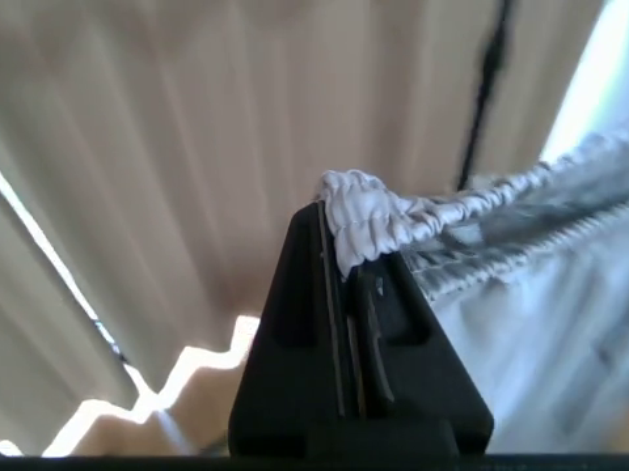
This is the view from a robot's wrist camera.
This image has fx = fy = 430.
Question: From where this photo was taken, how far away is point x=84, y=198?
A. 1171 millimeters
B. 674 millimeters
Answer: B

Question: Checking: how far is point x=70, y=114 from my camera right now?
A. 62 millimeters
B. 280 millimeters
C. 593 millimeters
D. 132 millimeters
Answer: C

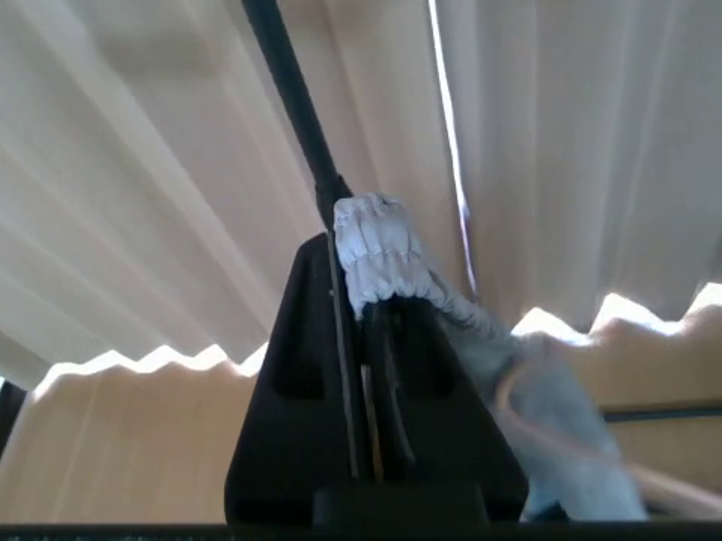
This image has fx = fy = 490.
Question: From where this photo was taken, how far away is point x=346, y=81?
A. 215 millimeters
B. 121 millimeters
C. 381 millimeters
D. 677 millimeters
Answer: D

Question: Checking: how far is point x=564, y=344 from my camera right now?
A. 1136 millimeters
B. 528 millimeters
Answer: A

